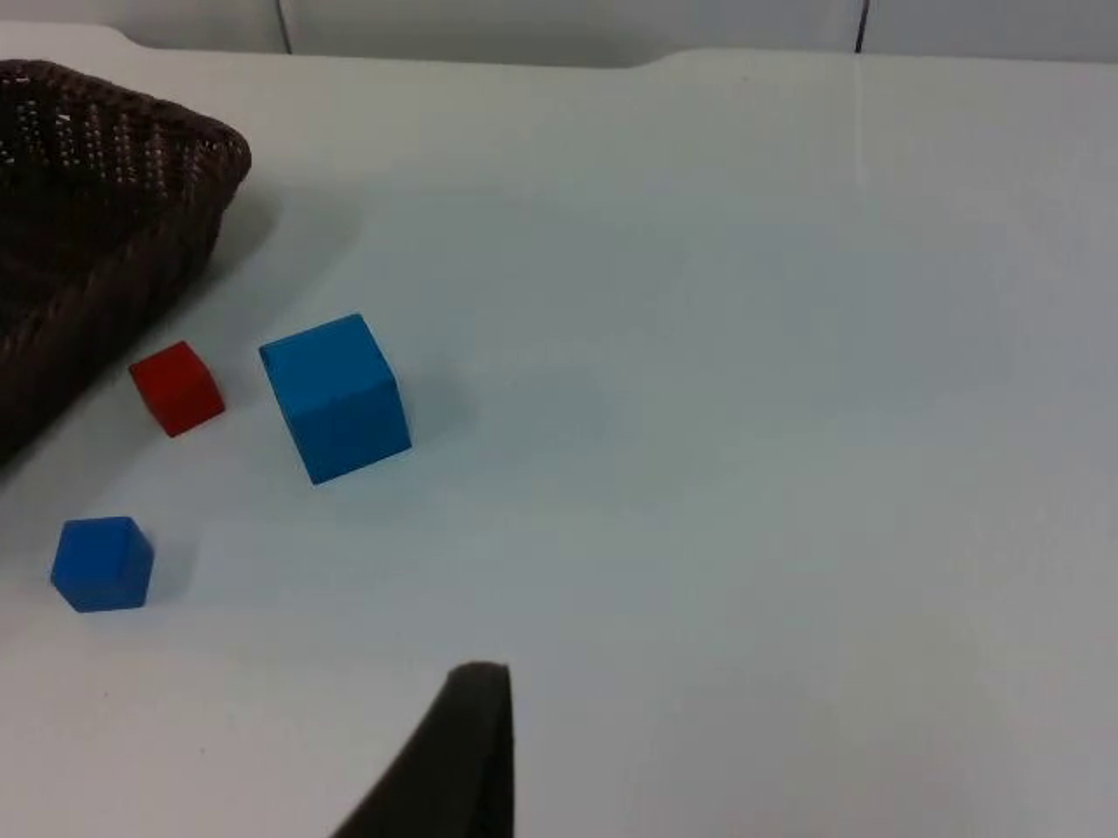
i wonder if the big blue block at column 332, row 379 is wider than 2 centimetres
Yes

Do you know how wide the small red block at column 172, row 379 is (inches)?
1.2 inches

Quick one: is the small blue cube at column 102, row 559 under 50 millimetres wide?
Yes

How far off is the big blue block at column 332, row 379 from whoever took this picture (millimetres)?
469 millimetres

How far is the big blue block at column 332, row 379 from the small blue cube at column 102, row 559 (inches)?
4.7 inches

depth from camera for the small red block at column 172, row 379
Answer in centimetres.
50.2 centimetres

